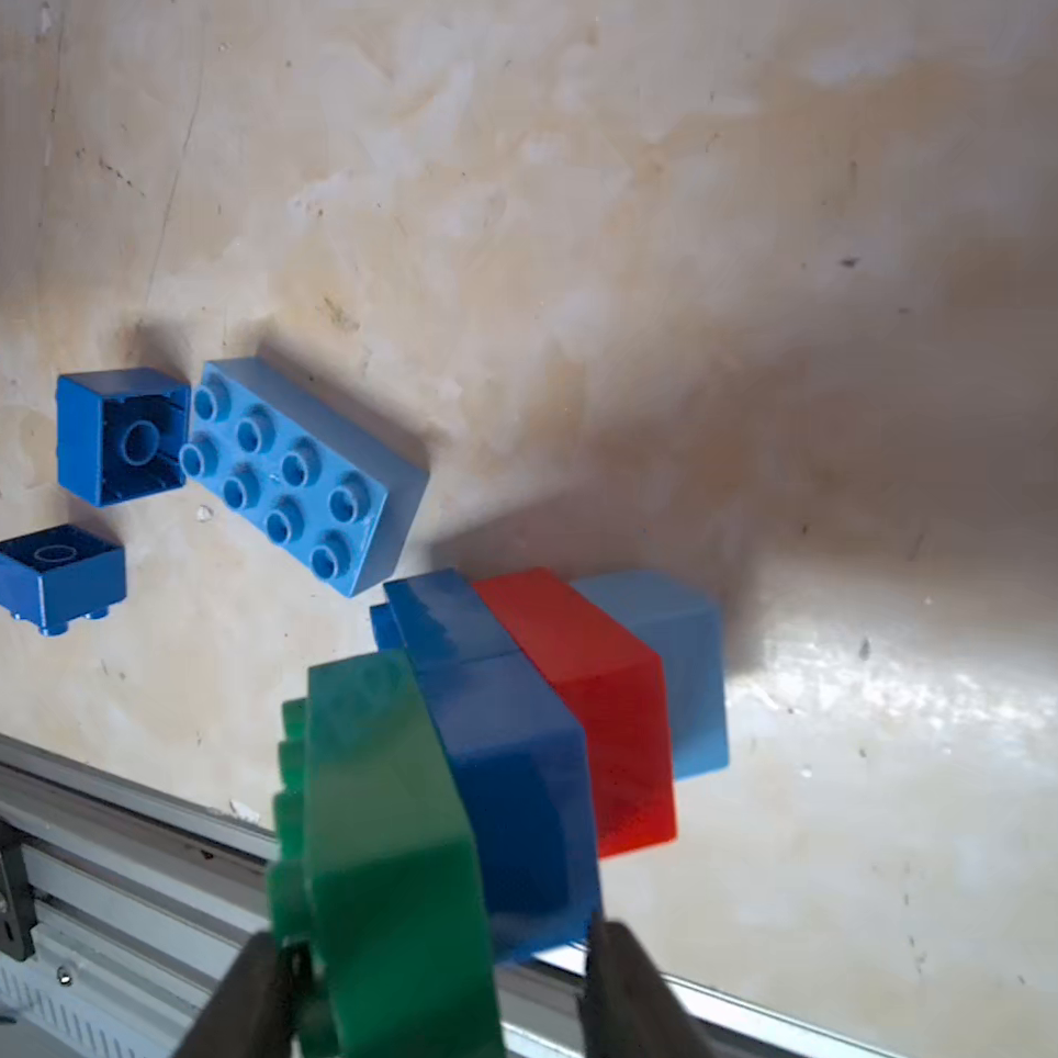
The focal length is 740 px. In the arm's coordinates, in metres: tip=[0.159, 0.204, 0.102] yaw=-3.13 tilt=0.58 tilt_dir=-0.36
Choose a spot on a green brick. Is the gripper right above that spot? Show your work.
Green brick: pixel (376, 882)
Going straight down, the gripper lands at: (437, 988)
Offset right in the picture: about -0.002 m
Offset up in the picture: about 0.020 m
Picture right, in the arm's axes = (cos(yaw), sin(yaw)) = (cos(-3.13), sin(-3.13)) = (-1.000, -0.012)
Picture up, in the arm's axes = (-sin(yaw), cos(yaw)) = (0.012, -1.000)
Move = offset right * picture right + offset up * picture up = -0.002 * (-1.000, -0.012) + 0.020 * (0.012, -1.000) = (0.002, -0.020) m
Goal = tip + move = (0.159, 0.204) + (0.002, -0.020) = (0.161, 0.184) m
Length of the move = sqrt(0.002^2 + (-0.020)^2) = 0.02010 m
Lined up (within 0.02 m)? 0.02010 >= 0.02, so no
